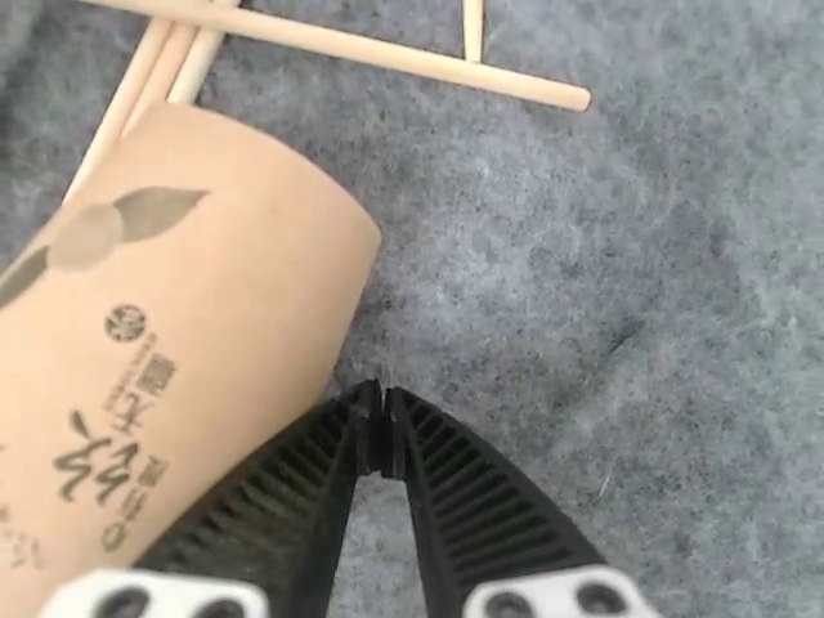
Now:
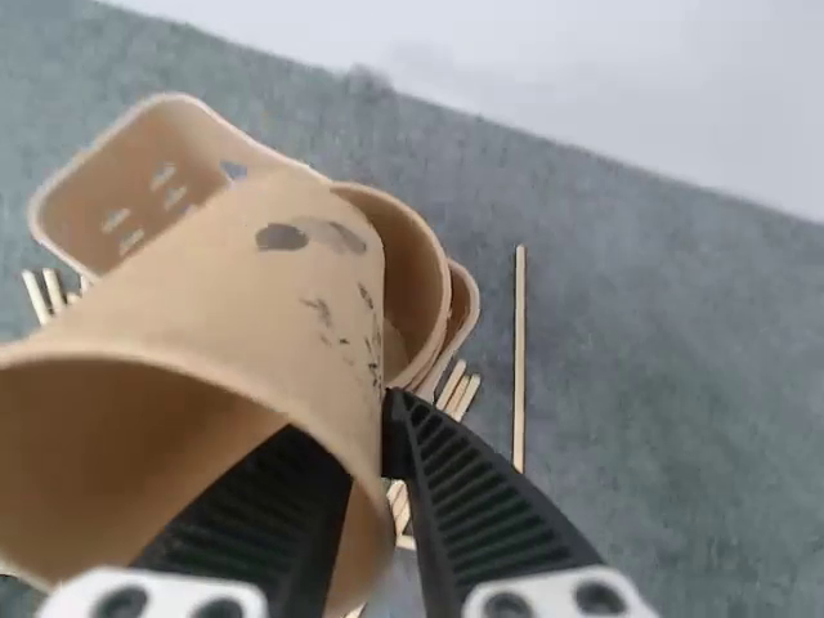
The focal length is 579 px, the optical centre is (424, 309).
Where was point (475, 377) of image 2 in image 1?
out of view
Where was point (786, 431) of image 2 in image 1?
out of view
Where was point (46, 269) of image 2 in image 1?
out of view
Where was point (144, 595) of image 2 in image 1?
on the gripper
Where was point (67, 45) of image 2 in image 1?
out of view
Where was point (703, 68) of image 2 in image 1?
out of view
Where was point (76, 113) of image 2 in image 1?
out of view
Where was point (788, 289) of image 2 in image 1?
out of view
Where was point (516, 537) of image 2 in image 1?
on the gripper
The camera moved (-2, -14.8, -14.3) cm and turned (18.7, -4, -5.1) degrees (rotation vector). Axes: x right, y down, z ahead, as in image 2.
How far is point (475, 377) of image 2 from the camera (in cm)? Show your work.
Same point in image 1: out of view, so can't triangulate
Depth by eye ≈ 34.2 cm
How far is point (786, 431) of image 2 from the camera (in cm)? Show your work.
Same point in image 1: out of view, so can't triangulate
Depth by eye ≈ 34.5 cm
